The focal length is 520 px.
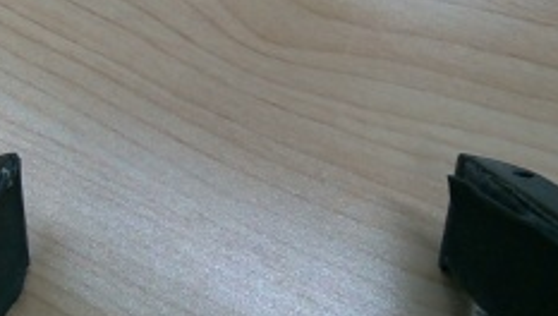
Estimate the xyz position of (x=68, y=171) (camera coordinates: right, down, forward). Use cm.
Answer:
(-4.6, 0.3, 10.7)

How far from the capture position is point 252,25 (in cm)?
13.3

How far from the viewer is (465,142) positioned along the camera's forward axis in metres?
0.12

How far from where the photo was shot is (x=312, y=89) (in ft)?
0.41

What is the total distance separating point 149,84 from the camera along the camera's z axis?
120 mm

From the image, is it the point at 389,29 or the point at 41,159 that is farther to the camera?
the point at 389,29

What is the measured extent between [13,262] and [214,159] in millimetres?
49

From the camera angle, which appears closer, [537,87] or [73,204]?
[73,204]

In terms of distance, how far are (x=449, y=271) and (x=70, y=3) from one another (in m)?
0.11

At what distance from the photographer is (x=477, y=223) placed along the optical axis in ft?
0.28

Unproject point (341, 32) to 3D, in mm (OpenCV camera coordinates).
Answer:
(15, -32, 136)

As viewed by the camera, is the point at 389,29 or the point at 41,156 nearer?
the point at 41,156

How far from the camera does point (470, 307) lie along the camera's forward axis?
0.354ft

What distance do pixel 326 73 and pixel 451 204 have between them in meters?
0.05

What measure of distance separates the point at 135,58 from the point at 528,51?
0.10 m

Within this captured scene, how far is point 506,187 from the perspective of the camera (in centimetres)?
8.3

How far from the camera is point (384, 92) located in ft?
0.42

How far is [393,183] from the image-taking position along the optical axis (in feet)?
0.39

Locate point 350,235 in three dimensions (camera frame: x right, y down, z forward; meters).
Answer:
(0.014, 0.016, 0.111)

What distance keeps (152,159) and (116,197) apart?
0.46 inches

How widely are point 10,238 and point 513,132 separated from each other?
109 mm
